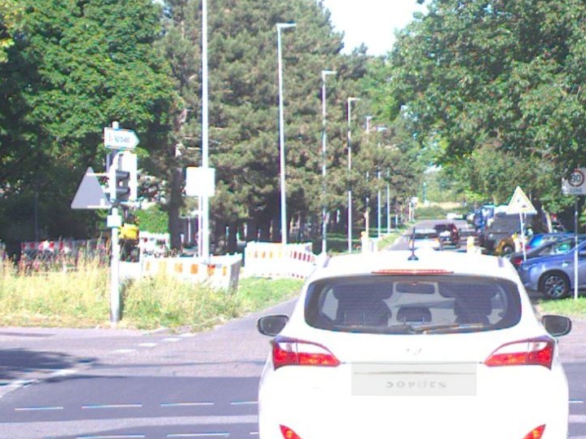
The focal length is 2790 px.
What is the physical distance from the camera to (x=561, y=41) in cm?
5789

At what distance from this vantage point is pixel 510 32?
5712 cm

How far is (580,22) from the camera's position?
5697 centimetres

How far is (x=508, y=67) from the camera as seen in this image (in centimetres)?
5985

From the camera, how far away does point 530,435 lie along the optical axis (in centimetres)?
1487

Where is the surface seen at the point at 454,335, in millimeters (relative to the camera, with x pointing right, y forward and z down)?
(865, 14947, 616)

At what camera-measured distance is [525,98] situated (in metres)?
57.9

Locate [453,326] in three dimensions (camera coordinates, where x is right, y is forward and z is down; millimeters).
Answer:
(866, 15029, 571)

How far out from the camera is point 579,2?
57.0 m

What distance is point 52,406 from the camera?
26264mm

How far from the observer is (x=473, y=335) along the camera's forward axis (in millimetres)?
14967
